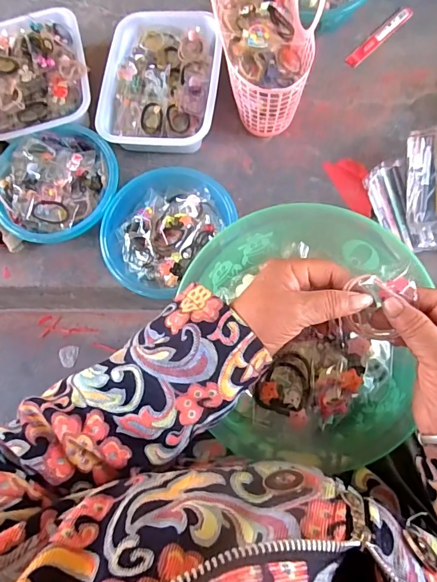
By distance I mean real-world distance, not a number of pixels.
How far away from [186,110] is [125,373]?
1.939ft

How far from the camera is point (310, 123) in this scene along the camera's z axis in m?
0.783

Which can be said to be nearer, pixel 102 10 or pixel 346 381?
pixel 346 381

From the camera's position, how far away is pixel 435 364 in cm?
27.9

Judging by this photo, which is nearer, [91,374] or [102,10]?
[91,374]

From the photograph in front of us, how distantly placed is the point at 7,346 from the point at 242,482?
85.2cm

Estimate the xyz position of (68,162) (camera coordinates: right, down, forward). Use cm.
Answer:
(-26.2, -22.4, 72.4)

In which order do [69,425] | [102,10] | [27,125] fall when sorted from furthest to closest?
[102,10] > [27,125] > [69,425]

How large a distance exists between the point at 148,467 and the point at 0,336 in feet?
2.524

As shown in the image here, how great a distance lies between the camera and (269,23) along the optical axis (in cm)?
68.3

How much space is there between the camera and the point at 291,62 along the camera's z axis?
66.7 centimetres

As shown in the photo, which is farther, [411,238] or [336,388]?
[411,238]

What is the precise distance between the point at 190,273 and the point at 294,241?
4.46 inches

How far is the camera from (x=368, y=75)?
80.4 centimetres

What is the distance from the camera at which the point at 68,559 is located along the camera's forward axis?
0.660ft

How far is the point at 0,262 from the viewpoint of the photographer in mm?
766

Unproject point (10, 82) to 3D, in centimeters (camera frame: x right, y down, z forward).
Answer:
(-38.1, -38.1, 75.8)

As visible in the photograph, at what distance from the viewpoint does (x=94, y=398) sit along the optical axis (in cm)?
30.1

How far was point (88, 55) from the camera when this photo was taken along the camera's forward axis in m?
0.804

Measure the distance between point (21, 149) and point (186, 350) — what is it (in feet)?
1.995

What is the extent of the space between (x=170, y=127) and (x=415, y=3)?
0.578 metres

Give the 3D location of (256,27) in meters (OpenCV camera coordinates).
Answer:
(0.061, -0.429, 0.675)

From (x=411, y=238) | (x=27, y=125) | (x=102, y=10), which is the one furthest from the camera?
(x=102, y=10)
